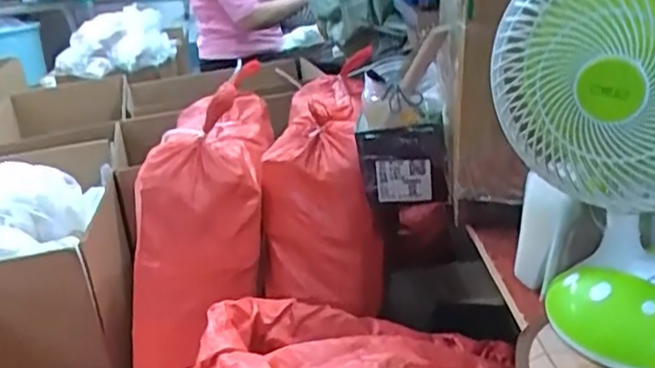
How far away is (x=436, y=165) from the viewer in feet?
2.778

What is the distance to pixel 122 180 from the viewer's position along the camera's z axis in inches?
49.23

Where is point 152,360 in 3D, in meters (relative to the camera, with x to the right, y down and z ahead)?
(-0.279, 0.280, 1.066)

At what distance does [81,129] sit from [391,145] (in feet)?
3.287

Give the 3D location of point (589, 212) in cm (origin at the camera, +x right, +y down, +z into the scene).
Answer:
(24.4, 2.6, 62.4)

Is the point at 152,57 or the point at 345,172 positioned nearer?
the point at 345,172

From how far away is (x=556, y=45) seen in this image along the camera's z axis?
494mm

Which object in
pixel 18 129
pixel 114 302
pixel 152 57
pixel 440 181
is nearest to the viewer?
pixel 440 181

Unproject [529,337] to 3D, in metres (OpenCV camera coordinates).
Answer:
(0.186, 0.141, 0.617)

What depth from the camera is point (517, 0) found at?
0.516 m

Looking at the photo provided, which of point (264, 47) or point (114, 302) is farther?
point (264, 47)

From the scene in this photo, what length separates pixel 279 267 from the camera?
41.26 inches

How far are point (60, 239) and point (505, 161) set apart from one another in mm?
799

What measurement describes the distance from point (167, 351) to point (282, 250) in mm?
243

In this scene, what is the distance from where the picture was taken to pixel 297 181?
3.322ft

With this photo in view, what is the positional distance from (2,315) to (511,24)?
0.931m

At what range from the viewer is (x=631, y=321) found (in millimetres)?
554

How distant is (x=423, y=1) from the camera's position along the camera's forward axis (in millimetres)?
1014

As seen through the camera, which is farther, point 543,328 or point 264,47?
point 264,47

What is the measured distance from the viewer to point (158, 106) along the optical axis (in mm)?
1673

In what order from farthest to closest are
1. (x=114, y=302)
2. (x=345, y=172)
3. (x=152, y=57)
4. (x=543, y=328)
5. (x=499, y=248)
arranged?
1. (x=152, y=57)
2. (x=114, y=302)
3. (x=345, y=172)
4. (x=499, y=248)
5. (x=543, y=328)

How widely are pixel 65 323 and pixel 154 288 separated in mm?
209

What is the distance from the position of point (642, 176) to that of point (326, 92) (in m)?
0.745
